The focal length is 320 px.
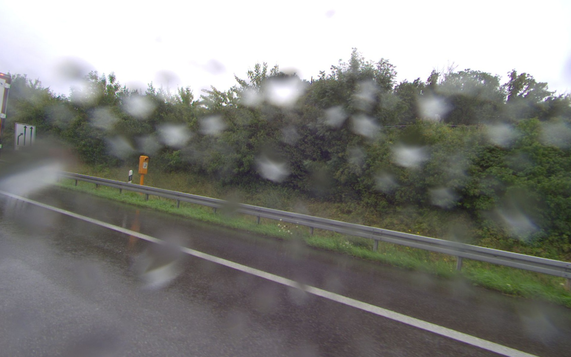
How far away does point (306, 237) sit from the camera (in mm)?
9202

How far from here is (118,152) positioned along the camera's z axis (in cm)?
2206

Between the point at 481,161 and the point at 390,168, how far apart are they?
2933 millimetres

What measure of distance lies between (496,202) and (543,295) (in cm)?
422

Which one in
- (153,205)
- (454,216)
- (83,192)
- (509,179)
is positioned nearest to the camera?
(509,179)

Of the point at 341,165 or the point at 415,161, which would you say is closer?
the point at 415,161

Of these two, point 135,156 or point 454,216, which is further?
point 135,156

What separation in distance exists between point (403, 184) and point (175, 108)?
1522cm

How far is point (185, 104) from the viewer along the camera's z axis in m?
20.0

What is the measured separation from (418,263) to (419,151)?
5.37m

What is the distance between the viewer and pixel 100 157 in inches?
919

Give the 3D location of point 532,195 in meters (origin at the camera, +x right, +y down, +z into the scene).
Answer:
(7.14, 0.48, 9.10)

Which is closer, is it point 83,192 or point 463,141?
point 463,141

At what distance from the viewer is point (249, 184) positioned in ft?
52.5

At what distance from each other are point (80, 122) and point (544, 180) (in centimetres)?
2778

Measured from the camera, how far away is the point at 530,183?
920 cm

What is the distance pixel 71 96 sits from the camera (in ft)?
84.5

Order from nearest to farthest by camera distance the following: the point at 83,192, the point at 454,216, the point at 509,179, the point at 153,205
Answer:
the point at 509,179
the point at 454,216
the point at 153,205
the point at 83,192

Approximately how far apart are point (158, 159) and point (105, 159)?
6354mm

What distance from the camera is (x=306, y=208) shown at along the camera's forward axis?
1368 cm

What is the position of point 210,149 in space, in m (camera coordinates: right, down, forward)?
(-3.90, -1.45, 16.60)

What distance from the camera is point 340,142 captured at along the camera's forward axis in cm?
1333

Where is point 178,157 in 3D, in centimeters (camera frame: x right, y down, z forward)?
(-616, -113, 1825)
